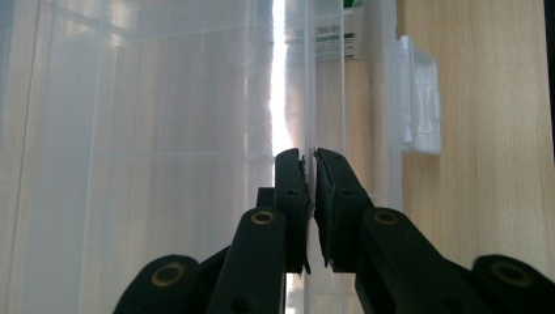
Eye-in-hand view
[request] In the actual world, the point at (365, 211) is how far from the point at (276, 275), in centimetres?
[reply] 3.3 cm
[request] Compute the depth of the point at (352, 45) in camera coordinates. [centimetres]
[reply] 23.8 cm
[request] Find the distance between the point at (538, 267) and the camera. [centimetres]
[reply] 21.6 cm
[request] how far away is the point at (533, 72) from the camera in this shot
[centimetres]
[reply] 22.8 cm
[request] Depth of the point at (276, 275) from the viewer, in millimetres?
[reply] 56 mm
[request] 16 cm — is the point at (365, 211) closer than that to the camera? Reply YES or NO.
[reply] YES
